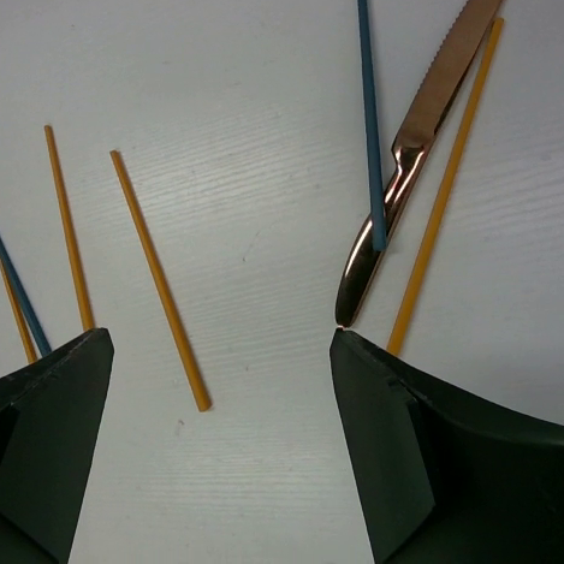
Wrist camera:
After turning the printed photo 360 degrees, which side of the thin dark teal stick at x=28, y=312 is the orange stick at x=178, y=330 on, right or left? right
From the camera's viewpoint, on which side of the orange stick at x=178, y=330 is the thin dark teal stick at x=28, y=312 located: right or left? left
